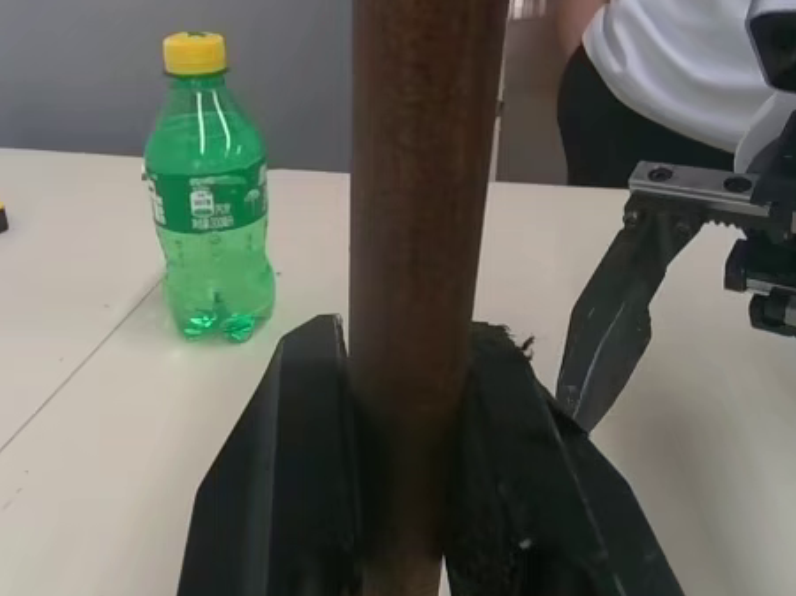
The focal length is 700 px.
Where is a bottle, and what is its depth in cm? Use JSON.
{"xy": [206, 156], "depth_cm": 33.5}
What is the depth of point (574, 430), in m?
0.070
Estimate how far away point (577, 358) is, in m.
0.162
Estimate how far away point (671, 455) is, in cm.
28.8
